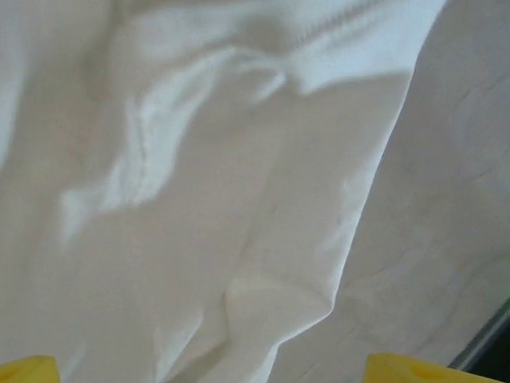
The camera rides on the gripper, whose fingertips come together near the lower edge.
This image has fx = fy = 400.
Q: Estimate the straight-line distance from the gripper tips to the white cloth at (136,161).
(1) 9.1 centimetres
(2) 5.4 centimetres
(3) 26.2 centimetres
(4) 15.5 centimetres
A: 4
